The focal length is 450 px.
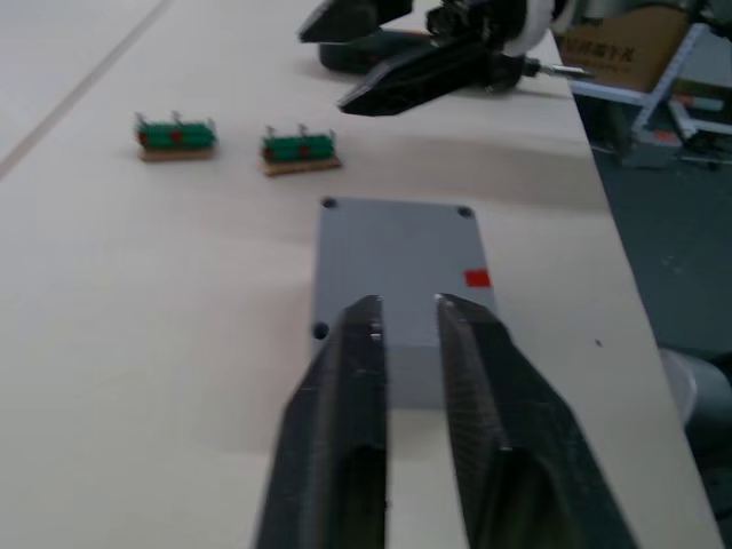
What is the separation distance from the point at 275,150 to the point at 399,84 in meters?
0.105

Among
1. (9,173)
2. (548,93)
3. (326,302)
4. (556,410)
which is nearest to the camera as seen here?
(556,410)

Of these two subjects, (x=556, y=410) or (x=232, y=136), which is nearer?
(x=556, y=410)

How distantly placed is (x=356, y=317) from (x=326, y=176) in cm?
22.5

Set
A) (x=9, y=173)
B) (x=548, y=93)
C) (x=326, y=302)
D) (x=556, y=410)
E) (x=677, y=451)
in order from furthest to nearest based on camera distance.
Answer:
(x=548, y=93), (x=9, y=173), (x=677, y=451), (x=326, y=302), (x=556, y=410)

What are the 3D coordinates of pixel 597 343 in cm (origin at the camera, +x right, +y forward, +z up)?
(12.0, 23.8, -3.8)

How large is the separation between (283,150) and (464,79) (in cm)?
12.3

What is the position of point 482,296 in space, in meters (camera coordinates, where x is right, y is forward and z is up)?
(0.044, 0.177, -0.010)

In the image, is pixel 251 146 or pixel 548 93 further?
pixel 548 93

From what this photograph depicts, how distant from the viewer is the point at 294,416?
6.6 centimetres

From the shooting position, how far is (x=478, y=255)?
0.192 meters

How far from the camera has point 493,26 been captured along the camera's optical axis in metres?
0.222

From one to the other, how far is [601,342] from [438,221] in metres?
0.116

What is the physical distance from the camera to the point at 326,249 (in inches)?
7.27

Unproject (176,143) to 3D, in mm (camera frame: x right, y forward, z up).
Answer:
(-125, 289, 83)

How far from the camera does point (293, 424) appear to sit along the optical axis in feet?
0.213

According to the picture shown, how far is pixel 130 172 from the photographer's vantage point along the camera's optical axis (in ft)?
0.910

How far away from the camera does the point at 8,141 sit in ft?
0.913

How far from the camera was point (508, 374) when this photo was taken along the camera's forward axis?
68 millimetres

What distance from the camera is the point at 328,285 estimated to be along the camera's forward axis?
0.174 metres

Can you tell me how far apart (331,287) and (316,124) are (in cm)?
19.2

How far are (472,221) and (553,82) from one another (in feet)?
0.916

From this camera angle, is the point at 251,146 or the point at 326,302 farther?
the point at 251,146
